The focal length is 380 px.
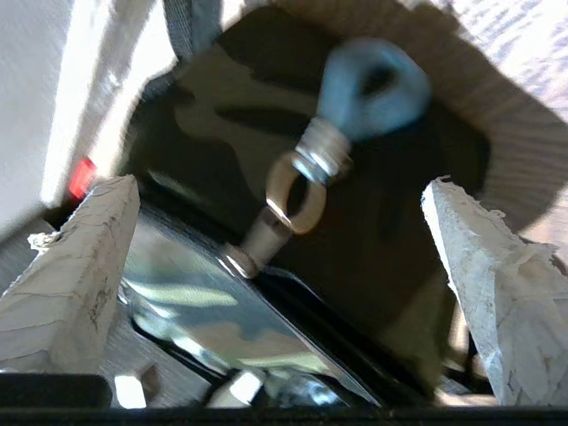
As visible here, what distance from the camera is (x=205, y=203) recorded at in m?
0.188

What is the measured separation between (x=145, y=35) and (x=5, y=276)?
0.543 meters

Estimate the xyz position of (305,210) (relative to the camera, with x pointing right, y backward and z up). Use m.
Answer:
(0.009, -0.181, 0.001)

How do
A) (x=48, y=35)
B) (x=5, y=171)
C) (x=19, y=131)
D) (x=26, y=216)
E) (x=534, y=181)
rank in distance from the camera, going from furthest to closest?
(x=26, y=216)
(x=5, y=171)
(x=19, y=131)
(x=48, y=35)
(x=534, y=181)

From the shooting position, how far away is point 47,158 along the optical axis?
1.909 ft

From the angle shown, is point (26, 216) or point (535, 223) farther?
point (26, 216)

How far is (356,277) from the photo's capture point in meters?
0.179

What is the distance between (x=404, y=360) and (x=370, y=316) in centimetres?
2.6

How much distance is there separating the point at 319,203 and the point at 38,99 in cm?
37.4

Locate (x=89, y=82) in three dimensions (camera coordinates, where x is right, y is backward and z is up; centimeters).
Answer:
(-23.7, -43.7, 15.9)

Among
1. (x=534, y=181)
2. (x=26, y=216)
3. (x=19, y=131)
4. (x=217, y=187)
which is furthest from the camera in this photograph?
(x=26, y=216)

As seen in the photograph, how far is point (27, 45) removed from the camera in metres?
0.296

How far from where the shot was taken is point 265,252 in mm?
172

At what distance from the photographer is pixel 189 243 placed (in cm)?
17.1

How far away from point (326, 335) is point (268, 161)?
93 mm

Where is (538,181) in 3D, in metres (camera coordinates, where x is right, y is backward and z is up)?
(0.159, -0.250, 0.020)

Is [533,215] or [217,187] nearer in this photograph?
[217,187]

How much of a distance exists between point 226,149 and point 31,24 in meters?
0.217

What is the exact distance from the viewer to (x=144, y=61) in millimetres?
397

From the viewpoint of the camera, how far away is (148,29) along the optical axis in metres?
0.364

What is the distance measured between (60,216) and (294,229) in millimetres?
757

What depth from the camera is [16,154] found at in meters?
0.468

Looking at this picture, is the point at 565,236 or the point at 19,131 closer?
the point at 565,236
